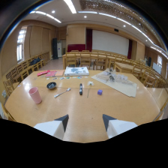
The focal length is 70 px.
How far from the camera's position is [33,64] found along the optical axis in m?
2.578

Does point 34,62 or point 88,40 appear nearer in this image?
point 34,62

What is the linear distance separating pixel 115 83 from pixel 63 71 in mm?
645

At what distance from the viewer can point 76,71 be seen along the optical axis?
2.562ft

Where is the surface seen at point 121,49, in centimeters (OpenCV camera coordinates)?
(420.9, -394.0, 558.3)

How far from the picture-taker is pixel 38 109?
1.097ft

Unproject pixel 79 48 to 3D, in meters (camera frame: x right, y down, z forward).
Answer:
(-0.467, -3.433, 5.553)

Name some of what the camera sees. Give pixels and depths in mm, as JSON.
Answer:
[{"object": "small purple cube", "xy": [100, 91], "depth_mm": 490}, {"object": "white screen", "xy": [110, 42], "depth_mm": 5365}, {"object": "small plate", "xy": [52, 85], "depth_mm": 555}, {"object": "pink cup", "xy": [35, 95], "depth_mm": 335}, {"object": "silver spoon", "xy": [57, 96], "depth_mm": 462}, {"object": "wooden table", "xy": [86, 109], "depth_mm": 383}]

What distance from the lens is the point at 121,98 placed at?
0.460m

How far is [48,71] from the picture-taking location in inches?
33.75

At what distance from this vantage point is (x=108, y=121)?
0.100m

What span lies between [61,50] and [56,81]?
6.568 metres

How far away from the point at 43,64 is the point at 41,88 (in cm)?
426.0

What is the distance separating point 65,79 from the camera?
2.248ft

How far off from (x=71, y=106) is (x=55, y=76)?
1.534ft

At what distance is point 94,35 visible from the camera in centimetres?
514.3

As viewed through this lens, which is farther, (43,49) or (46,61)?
(46,61)

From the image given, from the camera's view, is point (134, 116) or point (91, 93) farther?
point (91, 93)
